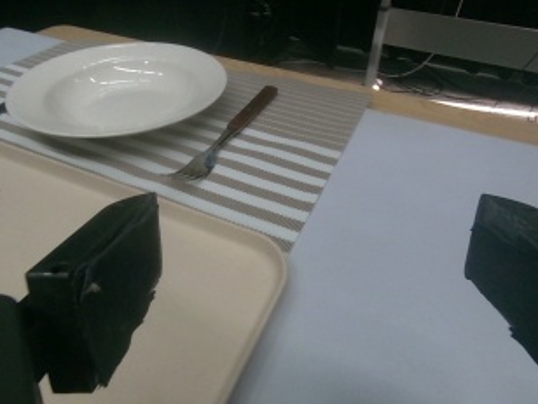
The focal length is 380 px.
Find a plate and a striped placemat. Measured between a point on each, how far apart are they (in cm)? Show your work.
Plate: pixel (117, 90), depth ≈ 43.4 cm
Striped placemat: pixel (261, 189), depth ≈ 32.0 cm
Gap in the image plane ≈ 20.5 cm
Depth gap = 43.4 - 32.0 = 11.4 cm
Total distance = √(gap in the image plane² + depth gap²) = √(20.5² + 11.4²) = 23.5 cm
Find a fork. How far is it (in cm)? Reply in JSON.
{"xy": [198, 168], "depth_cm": 33.5}
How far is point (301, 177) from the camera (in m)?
0.335
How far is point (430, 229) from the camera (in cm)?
29.0
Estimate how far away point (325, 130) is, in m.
0.393
